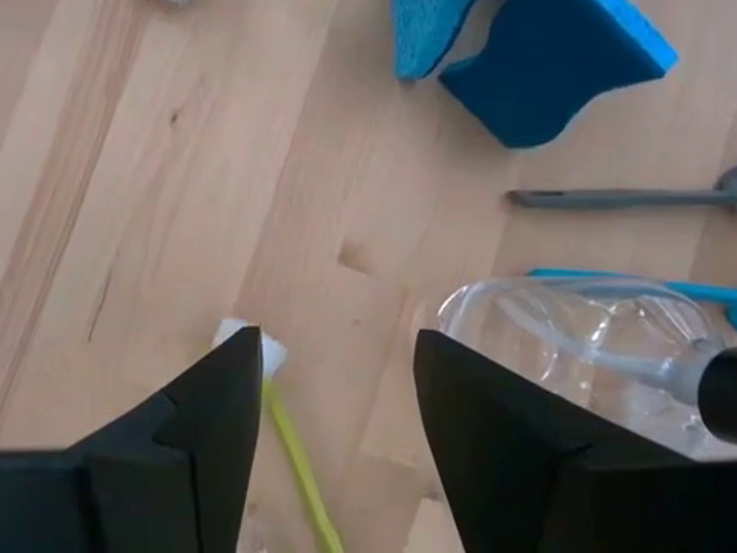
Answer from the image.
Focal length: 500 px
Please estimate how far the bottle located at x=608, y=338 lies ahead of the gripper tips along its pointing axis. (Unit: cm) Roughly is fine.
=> around 7cm
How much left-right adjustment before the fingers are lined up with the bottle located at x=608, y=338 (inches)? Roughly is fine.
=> 4in to the right
